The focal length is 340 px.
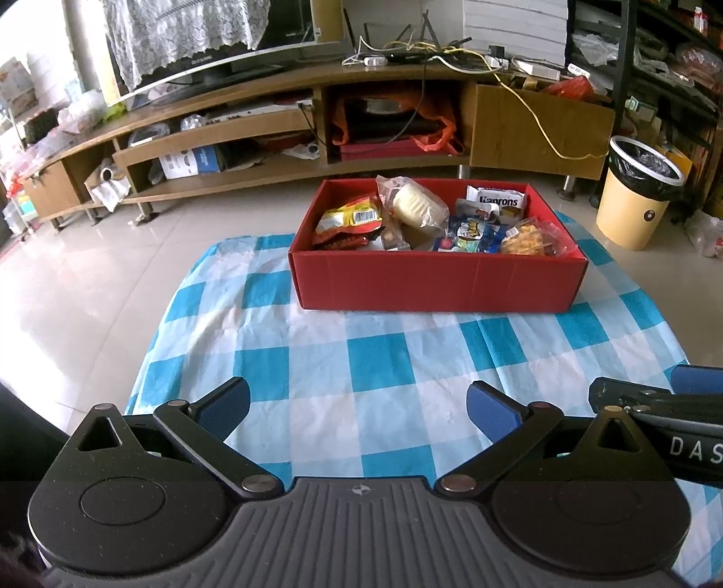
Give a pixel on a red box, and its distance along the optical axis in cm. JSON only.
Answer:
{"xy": [434, 281], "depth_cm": 29.5}

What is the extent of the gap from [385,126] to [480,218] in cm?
59.5

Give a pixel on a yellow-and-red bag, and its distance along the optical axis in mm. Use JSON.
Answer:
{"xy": [348, 220], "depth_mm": 341}

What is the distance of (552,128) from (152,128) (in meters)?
1.15

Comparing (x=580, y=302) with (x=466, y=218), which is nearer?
(x=580, y=302)

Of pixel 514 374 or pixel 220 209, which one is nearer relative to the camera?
pixel 514 374

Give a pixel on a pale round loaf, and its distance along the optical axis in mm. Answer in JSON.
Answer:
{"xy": [418, 208], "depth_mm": 338}

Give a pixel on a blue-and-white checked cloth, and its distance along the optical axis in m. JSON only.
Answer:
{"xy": [375, 371], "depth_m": 0.289}

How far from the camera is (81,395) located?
58.5cm

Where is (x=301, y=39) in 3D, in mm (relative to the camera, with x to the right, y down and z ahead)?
(-170, -772, 743)

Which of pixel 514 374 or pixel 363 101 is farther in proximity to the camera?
pixel 363 101

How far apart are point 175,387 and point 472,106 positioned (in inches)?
33.97

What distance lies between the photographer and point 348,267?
0.29 metres

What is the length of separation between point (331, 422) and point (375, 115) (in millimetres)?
847

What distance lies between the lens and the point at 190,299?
36.2 centimetres

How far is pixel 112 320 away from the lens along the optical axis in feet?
2.40

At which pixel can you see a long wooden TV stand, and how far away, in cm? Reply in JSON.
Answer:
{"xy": [280, 122], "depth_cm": 73.5}

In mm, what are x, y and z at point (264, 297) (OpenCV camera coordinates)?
(-104, -10, 355)

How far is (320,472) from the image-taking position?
231 millimetres

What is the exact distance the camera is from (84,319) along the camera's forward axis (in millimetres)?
751

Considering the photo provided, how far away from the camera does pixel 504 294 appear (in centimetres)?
29.5

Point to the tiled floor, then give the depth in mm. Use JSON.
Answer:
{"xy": [91, 281], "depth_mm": 864}

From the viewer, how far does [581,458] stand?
60 millimetres
